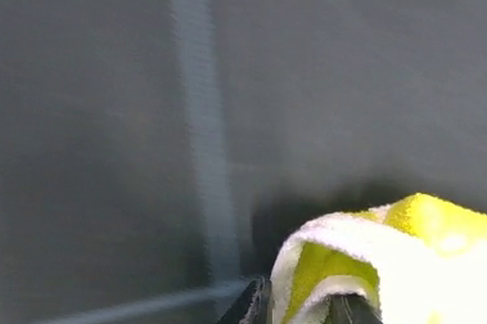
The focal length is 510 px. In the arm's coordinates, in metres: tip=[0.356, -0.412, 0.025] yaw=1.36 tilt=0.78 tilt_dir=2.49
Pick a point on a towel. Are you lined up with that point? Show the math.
Towel: pixel (478, 288)
Going straight down, the gripper lands at: (300, 298)
Gap right in the picture ≈ 0.055 m
Gap up in the picture ≈ 0.000 m
Picture right, in the arm's axes = (cos(yaw), sin(yaw)) = (cos(1.36), sin(1.36)) = (0.209, 0.978)
Picture up, in the arm's axes = (-sin(yaw), cos(yaw)) = (-0.978, 0.209)
Move = gap right × picture right + gap up × picture up = 0.055 × (0.209, 0.978) + 0.000 × (-0.978, 0.209) = (0.011, 0.054) m
Target = tip + move = (0.356, -0.412) + (0.011, 0.054) = (0.367, -0.358) m
Distance to move = √(0.011² + 0.054²) = 0.055 m
Lined up (within 0.02 m)? 0.055 ≥ 0.02, so no
